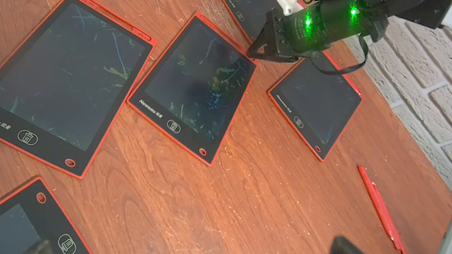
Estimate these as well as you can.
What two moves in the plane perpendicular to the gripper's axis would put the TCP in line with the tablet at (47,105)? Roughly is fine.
Move 174 mm left and 81 mm down.
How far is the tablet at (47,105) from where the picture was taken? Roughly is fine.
Close to 334 mm.
